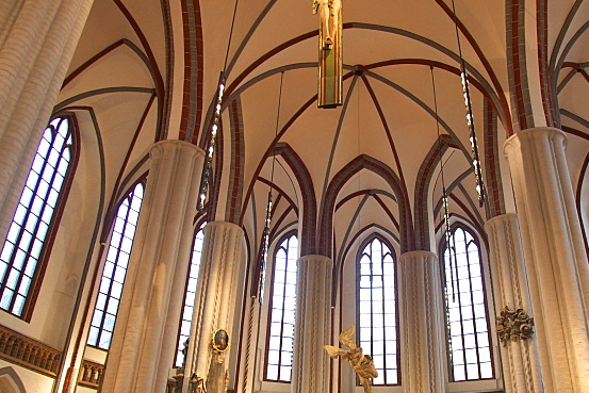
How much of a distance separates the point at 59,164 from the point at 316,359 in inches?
374

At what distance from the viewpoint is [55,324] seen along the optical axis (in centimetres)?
1745

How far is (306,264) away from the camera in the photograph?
55.8ft

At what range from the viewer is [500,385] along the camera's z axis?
64.4ft

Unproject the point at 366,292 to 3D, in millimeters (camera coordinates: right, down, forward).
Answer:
(3064, 4025, 23505)

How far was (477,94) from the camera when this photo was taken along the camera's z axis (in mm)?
14718

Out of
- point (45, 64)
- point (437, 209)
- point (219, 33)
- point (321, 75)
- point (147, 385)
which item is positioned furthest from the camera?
point (437, 209)

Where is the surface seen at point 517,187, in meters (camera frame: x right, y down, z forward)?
(4.26, -0.16, 10.57)

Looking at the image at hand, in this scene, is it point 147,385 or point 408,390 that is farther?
point 408,390

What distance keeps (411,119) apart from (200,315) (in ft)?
28.7

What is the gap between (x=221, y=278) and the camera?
559 inches

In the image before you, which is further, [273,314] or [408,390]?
[273,314]

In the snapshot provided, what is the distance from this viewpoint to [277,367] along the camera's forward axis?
2186cm

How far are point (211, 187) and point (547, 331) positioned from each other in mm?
9579

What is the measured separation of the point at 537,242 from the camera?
30.1 feet

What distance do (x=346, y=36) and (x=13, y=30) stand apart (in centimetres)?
1059

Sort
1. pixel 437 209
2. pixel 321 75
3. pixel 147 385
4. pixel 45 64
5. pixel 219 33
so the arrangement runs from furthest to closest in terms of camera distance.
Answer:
1. pixel 437 209
2. pixel 219 33
3. pixel 147 385
4. pixel 321 75
5. pixel 45 64

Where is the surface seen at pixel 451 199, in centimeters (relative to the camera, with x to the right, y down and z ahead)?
(596, 13, 2118)

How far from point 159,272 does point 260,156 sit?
7.61m

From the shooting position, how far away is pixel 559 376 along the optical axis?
317 inches

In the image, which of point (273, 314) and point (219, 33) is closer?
point (219, 33)

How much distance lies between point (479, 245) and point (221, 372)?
43.1ft

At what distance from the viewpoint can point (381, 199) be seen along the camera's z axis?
22696mm
